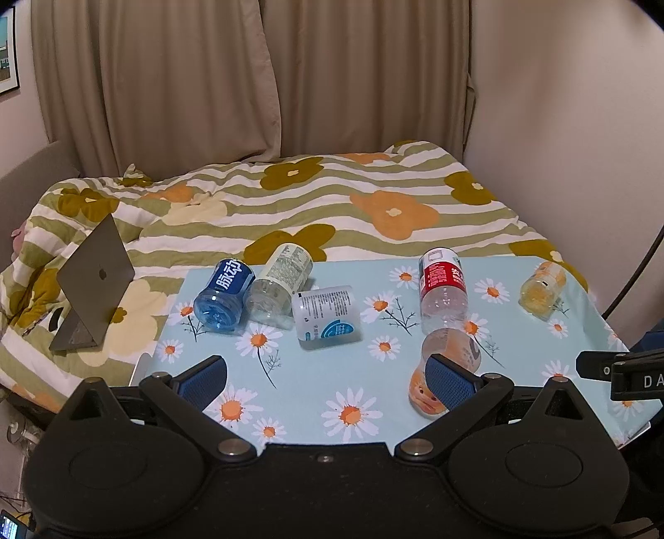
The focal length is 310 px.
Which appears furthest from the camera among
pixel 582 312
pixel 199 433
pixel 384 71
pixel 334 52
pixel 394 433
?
pixel 384 71

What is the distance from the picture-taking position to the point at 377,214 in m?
0.924

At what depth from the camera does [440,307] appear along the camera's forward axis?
36.3cm

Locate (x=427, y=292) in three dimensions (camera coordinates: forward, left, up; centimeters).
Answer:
(38.1, -12.7, -0.6)

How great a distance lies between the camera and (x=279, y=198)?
105.1 cm

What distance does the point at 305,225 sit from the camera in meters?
0.877

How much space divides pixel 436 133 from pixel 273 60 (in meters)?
0.880

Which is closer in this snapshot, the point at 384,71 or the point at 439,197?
the point at 439,197

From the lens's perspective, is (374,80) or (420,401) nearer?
(420,401)

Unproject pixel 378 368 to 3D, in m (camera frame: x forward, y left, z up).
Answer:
(0.354, -0.060, -0.094)

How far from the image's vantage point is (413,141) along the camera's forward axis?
135.3 centimetres

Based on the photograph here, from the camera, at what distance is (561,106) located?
0.676m

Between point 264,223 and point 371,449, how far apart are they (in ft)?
3.074

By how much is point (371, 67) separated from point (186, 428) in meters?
1.543

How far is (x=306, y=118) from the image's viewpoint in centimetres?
132.8

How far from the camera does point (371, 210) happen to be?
93.5cm

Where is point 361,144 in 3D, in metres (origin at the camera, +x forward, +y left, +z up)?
(1.446, -0.173, 0.731)

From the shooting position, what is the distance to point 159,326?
0.641m

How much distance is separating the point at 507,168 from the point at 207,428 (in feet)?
4.528

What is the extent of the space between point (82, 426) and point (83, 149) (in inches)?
70.70

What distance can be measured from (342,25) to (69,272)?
4.521 feet

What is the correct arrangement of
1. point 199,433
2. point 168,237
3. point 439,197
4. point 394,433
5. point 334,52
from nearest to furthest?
point 199,433
point 394,433
point 168,237
point 439,197
point 334,52

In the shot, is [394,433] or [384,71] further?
[384,71]
